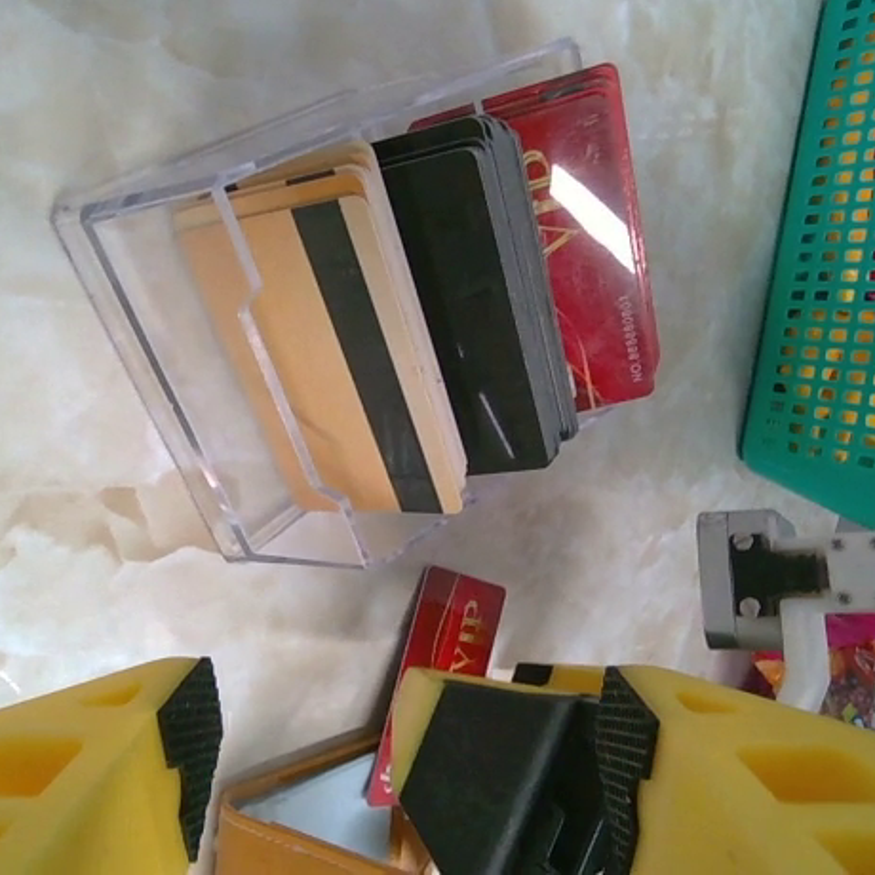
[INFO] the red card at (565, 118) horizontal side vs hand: right
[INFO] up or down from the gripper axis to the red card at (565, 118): up
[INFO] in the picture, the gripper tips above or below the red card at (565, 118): below
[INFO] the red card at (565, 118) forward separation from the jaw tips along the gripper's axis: 5.1 in
